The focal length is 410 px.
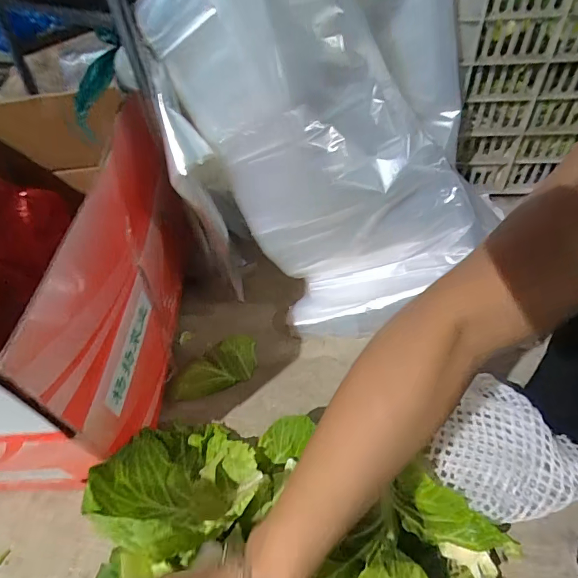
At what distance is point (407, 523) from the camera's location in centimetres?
41.9

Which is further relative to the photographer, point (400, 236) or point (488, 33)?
point (488, 33)

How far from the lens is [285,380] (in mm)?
577

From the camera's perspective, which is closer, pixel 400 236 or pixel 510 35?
pixel 400 236

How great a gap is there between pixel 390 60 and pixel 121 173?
47.0 cm

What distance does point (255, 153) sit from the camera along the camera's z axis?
466 millimetres

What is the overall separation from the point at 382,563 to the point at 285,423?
167 millimetres

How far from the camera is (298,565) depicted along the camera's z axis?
24.8 cm

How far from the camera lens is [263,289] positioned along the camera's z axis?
2.258 feet

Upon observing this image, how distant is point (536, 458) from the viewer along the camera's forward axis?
44.0 cm

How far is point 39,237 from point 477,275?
23.69 inches

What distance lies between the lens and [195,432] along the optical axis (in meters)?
0.523

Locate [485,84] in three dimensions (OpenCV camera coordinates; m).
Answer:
(0.312, -0.325, 0.654)

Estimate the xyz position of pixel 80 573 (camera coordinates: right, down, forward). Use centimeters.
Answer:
(-22.6, 30.9, 44.5)

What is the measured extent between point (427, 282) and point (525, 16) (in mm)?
411

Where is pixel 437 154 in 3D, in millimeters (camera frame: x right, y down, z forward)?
(183, -166, 509)

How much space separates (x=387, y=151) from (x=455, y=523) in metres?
0.412

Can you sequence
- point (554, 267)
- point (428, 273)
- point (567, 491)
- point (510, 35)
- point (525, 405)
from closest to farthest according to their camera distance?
1. point (554, 267)
2. point (567, 491)
3. point (525, 405)
4. point (428, 273)
5. point (510, 35)

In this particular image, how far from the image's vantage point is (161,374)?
21.91 inches

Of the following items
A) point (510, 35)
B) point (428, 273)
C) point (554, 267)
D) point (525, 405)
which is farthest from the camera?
point (510, 35)

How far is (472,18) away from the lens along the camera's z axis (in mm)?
588

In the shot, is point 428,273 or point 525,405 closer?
point 525,405

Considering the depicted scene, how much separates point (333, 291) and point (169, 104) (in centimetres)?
33.4
